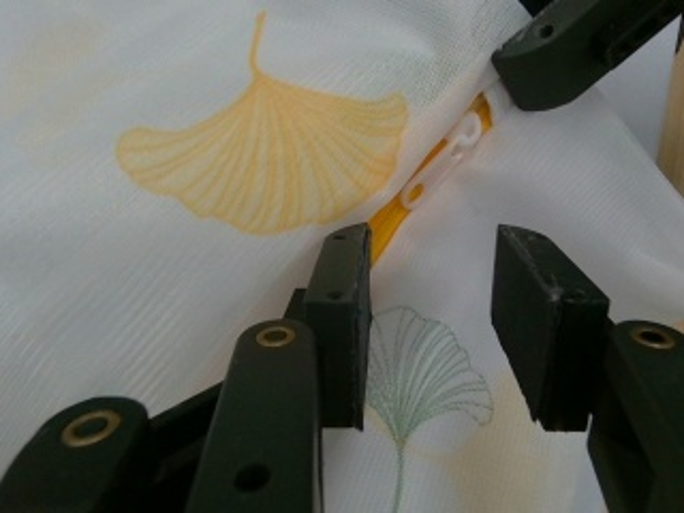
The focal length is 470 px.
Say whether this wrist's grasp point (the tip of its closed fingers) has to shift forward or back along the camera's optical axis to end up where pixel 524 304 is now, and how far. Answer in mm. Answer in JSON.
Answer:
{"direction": "back", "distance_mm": 30}

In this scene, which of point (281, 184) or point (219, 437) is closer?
point (219, 437)

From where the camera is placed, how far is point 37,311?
10.1 centimetres

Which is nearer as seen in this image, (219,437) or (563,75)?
(219,437)

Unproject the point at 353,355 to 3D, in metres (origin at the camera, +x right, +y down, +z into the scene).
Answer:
(0.002, 0.016, 0.077)

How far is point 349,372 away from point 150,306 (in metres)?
0.050

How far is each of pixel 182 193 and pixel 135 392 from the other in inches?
1.77

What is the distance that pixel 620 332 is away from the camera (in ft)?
0.218

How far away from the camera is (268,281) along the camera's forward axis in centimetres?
10.7

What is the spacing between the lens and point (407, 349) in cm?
13.5

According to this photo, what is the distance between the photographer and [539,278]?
75 millimetres

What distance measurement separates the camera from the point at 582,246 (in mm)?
142

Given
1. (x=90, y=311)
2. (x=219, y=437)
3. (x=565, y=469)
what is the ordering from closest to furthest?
(x=219, y=437), (x=90, y=311), (x=565, y=469)

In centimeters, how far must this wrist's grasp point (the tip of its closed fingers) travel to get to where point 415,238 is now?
2.8

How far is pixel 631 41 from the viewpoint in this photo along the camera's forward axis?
9.7 cm

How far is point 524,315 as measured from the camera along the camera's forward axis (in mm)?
79

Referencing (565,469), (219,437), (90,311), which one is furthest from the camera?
(565,469)

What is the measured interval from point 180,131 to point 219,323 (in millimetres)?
50

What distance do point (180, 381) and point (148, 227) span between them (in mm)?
35

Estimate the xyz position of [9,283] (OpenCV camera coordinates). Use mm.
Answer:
(-68, 6, 102)

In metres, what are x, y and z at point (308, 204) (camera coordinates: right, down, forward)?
(-0.008, -0.012, 0.111)

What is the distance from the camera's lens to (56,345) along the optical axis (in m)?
0.100

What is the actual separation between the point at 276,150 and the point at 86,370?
0.063 metres

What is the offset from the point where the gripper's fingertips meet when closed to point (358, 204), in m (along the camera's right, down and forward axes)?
(-0.017, -0.015, 0.002)

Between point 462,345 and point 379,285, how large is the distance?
2.9cm

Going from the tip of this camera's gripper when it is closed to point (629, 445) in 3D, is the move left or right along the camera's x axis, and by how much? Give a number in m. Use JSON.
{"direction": "right", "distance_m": 0.021}
